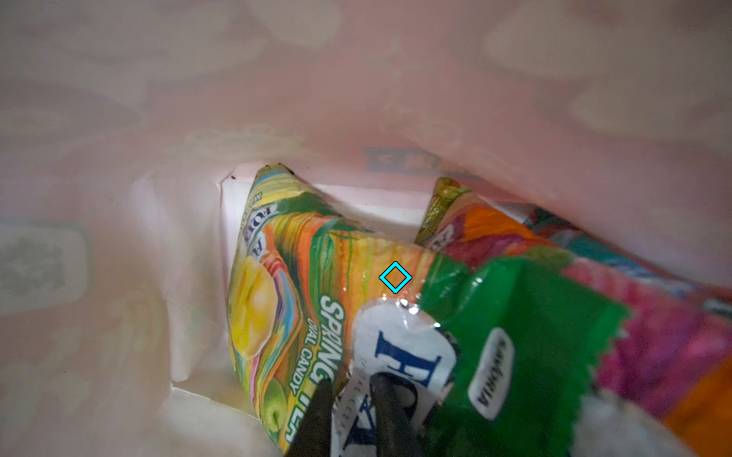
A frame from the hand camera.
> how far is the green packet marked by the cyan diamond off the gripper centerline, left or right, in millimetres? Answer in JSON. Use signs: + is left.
{"left_mm": -15}
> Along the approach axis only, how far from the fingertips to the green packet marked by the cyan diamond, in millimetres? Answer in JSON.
{"answer_mm": 8}
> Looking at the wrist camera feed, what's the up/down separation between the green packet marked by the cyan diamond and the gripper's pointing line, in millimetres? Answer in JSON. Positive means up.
{"up_mm": 41}
